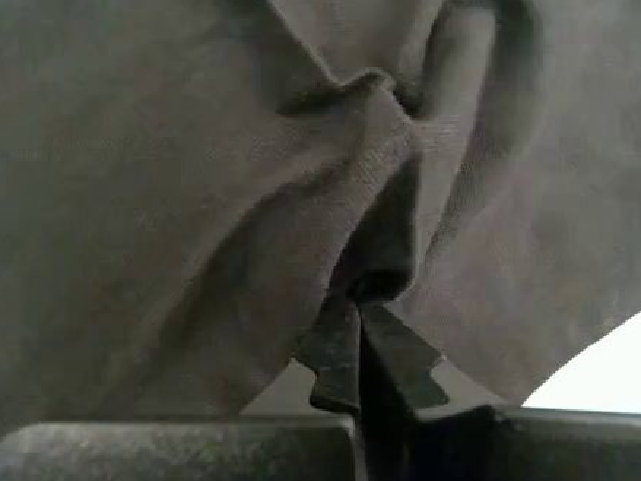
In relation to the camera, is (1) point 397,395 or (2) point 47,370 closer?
(1) point 397,395

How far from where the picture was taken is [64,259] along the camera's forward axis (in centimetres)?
10.3

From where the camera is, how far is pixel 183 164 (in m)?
0.108

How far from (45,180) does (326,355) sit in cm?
7.3

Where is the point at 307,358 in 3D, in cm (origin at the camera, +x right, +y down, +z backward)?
(-0.2, 1.9, -7.5)

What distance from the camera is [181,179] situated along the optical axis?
108 mm

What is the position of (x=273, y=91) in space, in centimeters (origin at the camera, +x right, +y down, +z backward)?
(-1.1, -3.6, -11.3)

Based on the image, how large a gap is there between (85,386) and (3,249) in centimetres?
3.5

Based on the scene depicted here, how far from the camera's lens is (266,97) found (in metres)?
0.113

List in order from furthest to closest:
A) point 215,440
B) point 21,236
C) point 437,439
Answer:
1. point 21,236
2. point 437,439
3. point 215,440

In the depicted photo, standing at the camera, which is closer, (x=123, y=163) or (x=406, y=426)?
(x=406, y=426)

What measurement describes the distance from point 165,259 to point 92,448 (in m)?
0.077

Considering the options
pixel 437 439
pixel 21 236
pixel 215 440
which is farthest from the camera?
pixel 21 236

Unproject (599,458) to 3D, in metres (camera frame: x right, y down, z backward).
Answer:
(0.020, 0.016, -0.035)

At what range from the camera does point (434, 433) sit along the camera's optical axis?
0.182 ft

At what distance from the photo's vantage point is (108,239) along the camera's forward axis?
0.105m

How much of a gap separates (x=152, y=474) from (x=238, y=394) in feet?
0.257

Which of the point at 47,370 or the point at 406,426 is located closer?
the point at 406,426

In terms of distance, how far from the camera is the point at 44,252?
101 millimetres

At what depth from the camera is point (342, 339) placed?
0.083 m

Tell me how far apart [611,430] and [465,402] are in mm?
28

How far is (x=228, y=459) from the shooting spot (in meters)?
0.034

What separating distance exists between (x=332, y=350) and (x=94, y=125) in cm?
7.2
